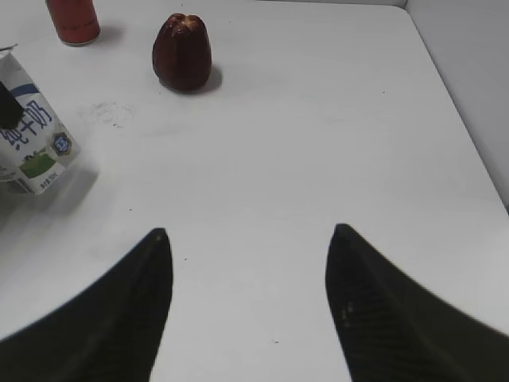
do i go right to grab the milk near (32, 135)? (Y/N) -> N.
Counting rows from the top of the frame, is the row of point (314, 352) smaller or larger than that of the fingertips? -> Larger.
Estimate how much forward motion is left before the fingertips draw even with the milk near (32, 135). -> 21.9 centimeters.
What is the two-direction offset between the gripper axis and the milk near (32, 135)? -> Left 18.0 centimeters, down 3.2 centimeters.
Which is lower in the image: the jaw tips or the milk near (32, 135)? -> The jaw tips.
